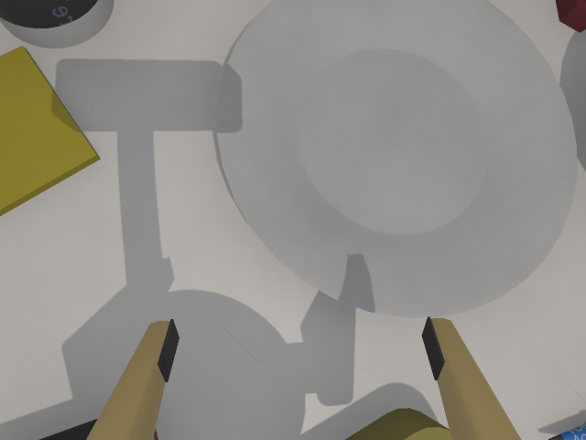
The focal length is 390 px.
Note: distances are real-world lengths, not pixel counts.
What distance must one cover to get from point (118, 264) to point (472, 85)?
0.21 m

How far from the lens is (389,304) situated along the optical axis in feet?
0.58

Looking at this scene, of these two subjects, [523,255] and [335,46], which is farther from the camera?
[335,46]

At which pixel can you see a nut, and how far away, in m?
[572, 14], 0.237 m

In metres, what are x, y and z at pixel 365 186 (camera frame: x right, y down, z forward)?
(0.037, -0.017, 0.201)

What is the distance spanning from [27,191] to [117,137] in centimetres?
4.6

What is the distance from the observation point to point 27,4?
6.64 inches

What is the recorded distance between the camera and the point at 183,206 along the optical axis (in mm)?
190

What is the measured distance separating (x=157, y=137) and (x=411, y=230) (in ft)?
0.45

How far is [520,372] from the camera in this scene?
0.20 meters

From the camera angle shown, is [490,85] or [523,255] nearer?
[523,255]

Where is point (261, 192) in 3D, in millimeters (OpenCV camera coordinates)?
(-15, -13, 182)

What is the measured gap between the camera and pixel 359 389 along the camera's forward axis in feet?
0.60

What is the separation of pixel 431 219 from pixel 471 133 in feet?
0.18

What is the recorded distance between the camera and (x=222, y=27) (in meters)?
0.21

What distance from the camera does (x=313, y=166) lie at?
19.9 centimetres

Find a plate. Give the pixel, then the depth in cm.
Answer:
[397, 149], 20.7 cm

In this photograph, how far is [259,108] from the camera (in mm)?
193
